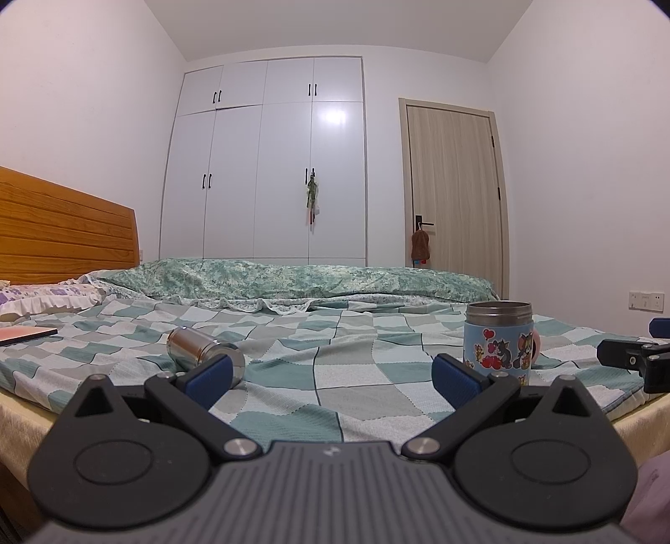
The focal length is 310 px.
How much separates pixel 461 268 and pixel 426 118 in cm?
133.0

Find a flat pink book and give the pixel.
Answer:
(25,334)

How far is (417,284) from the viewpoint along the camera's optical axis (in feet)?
3.936

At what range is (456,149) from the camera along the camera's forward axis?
239.9cm

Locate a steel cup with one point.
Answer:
(205, 354)

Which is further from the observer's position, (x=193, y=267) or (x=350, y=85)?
(x=350, y=85)

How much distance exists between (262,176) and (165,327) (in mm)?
1930

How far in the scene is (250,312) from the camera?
1039 millimetres

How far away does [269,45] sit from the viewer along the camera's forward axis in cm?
234.6

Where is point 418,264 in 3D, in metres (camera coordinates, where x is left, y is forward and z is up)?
(-0.659, 2.391, 0.105)

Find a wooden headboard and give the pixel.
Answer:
(63, 230)

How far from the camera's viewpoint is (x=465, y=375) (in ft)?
0.363

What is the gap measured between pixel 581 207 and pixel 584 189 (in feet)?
0.383

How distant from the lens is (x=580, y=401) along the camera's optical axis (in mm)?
66

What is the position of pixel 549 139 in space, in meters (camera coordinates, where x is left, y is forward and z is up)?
(-1.547, 1.701, 0.994)

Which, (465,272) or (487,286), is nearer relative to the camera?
(487,286)

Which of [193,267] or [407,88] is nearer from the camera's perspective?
[193,267]

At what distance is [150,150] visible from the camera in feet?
6.968

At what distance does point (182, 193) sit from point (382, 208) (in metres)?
1.694

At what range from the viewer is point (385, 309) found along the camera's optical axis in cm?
109.5

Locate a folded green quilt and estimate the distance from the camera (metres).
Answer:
[293, 280], 1.257 metres
